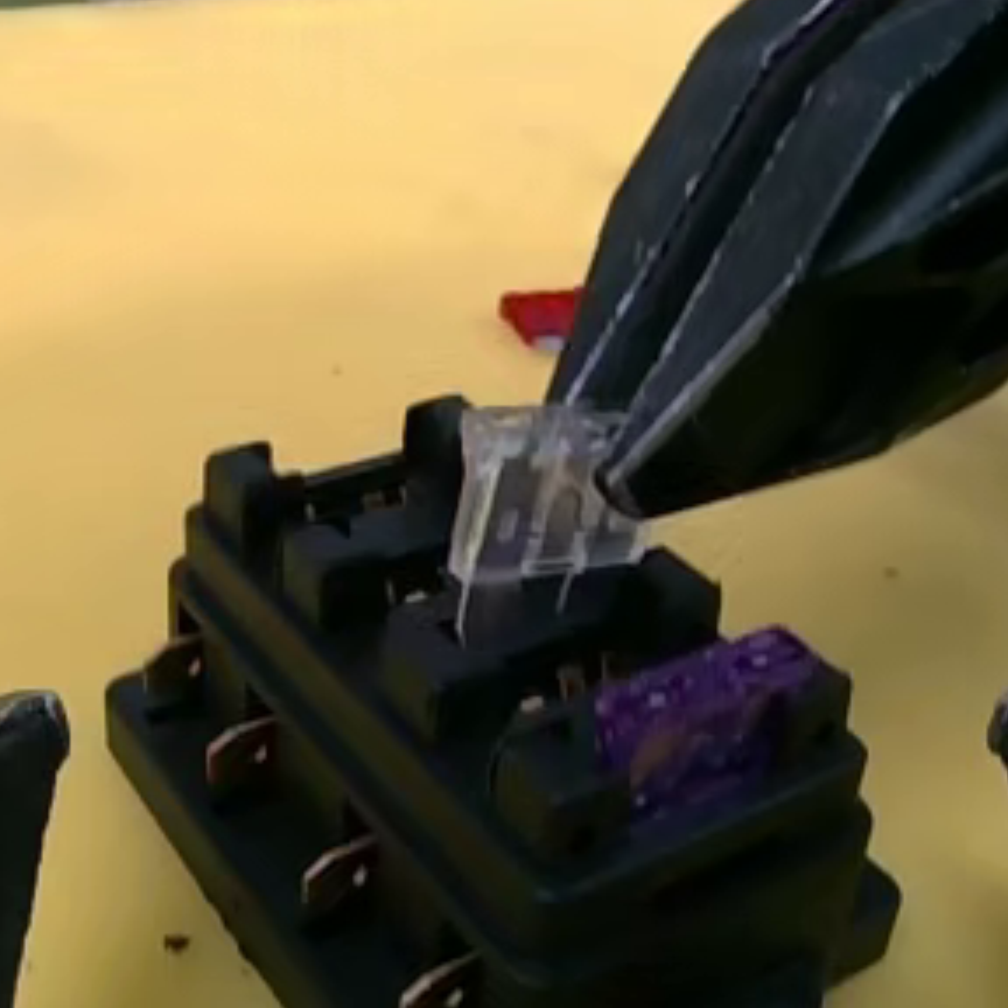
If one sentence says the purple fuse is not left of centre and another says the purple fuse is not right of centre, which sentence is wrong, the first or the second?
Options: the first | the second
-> the second
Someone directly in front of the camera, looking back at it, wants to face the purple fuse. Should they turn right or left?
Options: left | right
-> left
